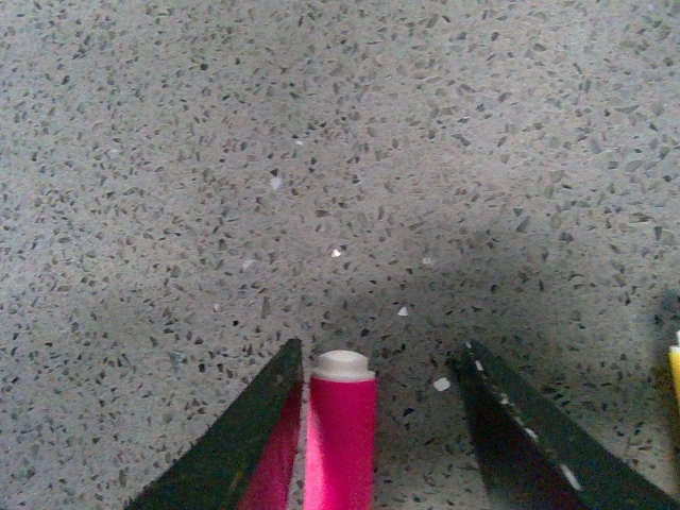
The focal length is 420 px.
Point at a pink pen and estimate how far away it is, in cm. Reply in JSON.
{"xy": [343, 387], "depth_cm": 9.4}
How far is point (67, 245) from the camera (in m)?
0.12
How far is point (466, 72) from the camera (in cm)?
11.1
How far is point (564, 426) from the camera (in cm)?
6.9
